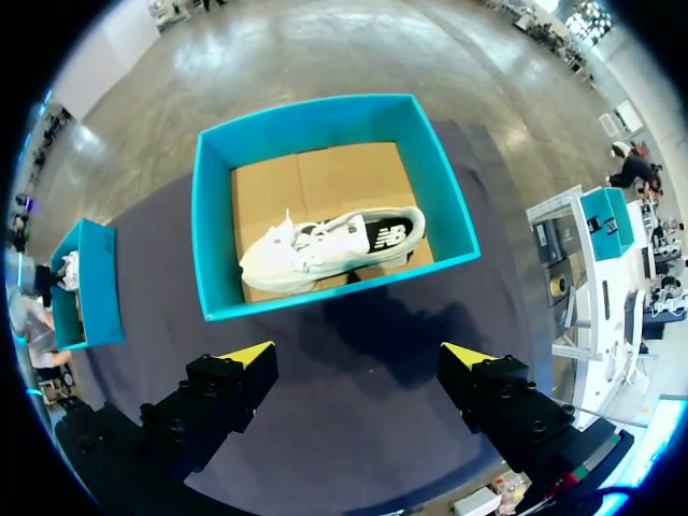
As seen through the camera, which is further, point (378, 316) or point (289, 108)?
point (378, 316)

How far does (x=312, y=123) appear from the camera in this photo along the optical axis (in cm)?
33.2

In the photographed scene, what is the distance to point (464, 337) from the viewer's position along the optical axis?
40.4 centimetres

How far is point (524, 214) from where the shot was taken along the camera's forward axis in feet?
1.54

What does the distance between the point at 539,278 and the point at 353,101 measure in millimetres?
584

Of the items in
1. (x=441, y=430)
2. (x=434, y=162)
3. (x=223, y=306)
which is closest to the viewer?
(x=223, y=306)

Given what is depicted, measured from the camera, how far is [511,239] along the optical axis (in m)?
0.45

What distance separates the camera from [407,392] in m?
0.38

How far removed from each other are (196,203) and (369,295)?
0.31 m

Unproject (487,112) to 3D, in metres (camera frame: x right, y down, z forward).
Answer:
(1.218, -1.443, 1.533)

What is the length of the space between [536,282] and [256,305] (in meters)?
0.61

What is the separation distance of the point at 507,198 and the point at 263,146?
1.862 ft

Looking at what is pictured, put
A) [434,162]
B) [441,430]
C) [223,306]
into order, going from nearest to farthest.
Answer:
[223,306]
[434,162]
[441,430]

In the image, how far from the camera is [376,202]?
0.42 m

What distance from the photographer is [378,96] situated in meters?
0.30

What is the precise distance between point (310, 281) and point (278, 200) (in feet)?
0.58

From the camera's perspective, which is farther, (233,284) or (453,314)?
(453,314)

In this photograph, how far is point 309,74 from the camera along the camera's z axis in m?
1.36

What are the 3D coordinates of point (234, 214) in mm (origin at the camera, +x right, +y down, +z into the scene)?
(-237, -95, 380)

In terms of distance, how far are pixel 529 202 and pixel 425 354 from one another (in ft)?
5.90

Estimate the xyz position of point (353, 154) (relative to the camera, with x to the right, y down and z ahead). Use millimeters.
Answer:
(-12, -223, 422)

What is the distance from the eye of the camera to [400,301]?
398mm

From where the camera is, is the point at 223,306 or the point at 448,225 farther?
the point at 448,225
